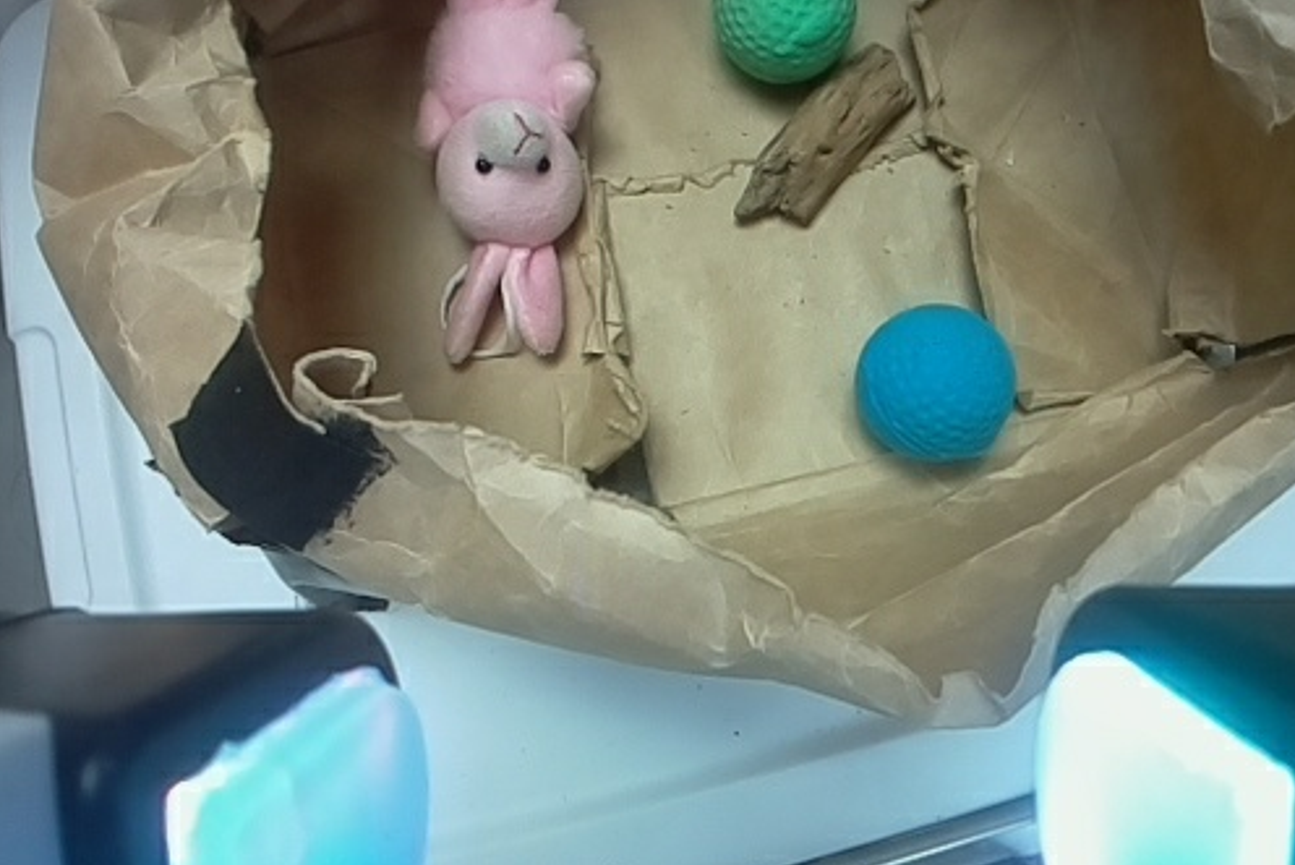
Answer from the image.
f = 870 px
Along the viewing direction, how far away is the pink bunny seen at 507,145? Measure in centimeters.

20.8 cm

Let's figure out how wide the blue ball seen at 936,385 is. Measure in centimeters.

3.9 cm

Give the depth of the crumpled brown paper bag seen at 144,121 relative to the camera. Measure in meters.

0.142 m

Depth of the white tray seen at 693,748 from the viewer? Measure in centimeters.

22.6 cm

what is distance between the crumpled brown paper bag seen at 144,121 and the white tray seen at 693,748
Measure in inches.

7.5 in

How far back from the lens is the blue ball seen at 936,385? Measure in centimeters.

21.2 cm

